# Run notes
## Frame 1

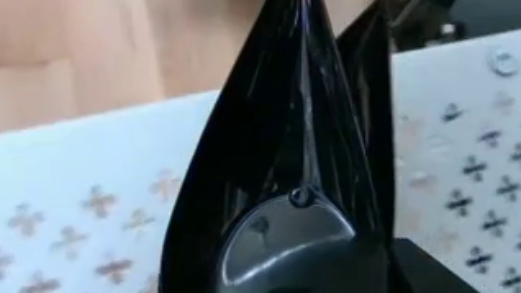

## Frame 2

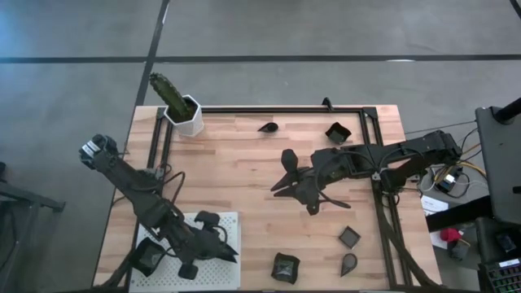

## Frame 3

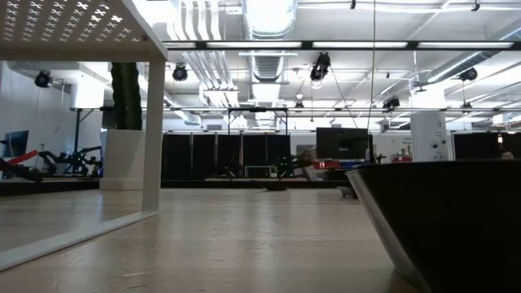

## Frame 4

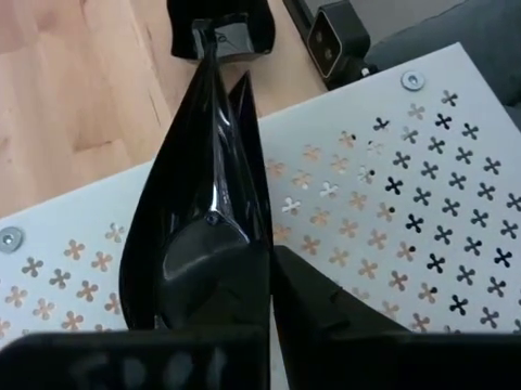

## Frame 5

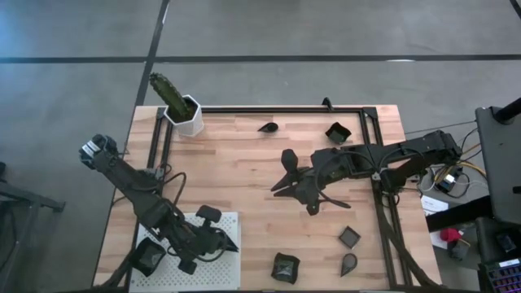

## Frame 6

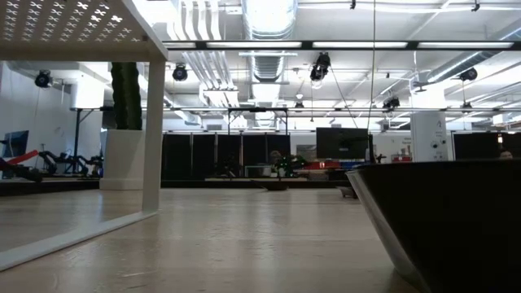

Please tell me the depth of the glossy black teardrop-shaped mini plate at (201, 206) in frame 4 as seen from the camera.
about 5 inches
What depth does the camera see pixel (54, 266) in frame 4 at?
about 5 inches
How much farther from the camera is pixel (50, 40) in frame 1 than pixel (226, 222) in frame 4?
8 inches
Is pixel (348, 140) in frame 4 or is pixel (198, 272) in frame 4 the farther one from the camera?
pixel (348, 140) in frame 4
